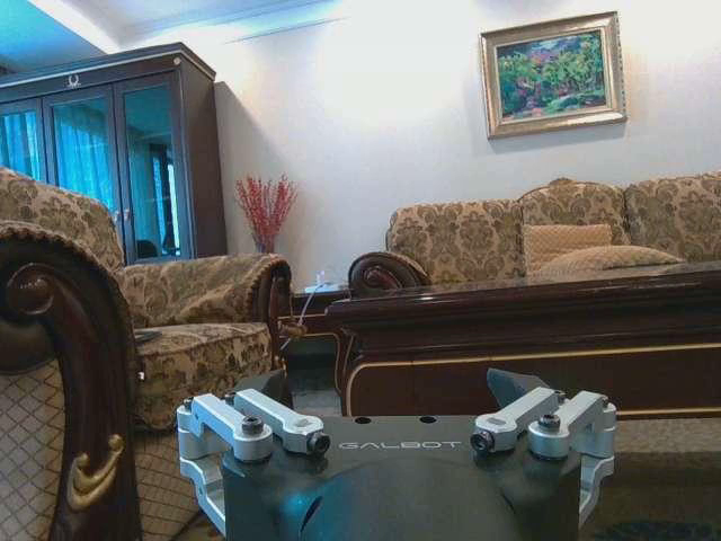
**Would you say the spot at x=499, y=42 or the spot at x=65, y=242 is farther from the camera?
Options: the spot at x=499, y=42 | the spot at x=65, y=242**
the spot at x=499, y=42

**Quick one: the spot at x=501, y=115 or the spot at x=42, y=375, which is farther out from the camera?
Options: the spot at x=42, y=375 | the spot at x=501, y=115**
the spot at x=501, y=115

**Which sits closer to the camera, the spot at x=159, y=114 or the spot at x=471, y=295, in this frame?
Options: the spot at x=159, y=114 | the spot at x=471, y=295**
the spot at x=471, y=295

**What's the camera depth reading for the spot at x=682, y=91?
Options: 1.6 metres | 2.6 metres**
2.6 metres

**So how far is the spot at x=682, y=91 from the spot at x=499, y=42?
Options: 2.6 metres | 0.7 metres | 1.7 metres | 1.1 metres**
1.1 metres

